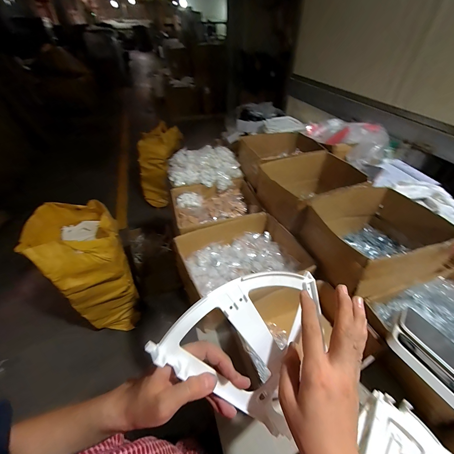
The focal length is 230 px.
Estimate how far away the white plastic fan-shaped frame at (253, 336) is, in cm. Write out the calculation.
Edges: (145, 350), (314, 280)
True span ≈ 24.0 cm
Span in pixels = √((314 - 145)² + (350 - 280)²) = 183 px
Depth = focal length · true span / span in pixels = 230 · 24.0 / 183 = 30.2 cm
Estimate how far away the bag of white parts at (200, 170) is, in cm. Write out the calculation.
Edges: (167, 169), (242, 172)
True span ≈ 31.9 cm
Span in pixels = √((242 - 167)² + (172 - 169)²) = 75 px
Depth = focal length · true span / span in pixels = 230 · 31.9 / 75 = 97.8 cm
